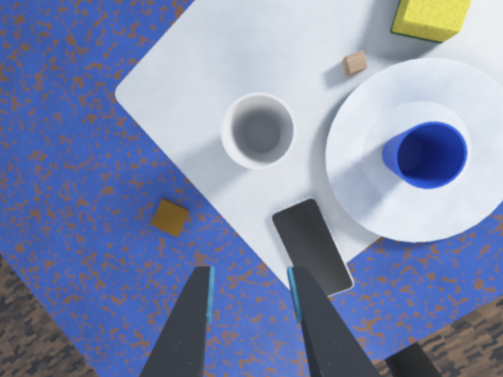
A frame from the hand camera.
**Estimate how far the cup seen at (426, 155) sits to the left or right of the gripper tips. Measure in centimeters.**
Right 25.0 cm.

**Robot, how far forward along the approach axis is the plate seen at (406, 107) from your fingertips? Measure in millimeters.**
Around 301 mm.

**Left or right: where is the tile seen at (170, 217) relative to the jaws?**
Left.

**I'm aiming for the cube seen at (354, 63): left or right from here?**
Right.

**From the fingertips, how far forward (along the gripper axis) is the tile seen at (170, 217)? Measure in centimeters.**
Around 28.3 cm.

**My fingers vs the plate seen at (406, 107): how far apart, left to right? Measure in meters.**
Right 0.227 m.

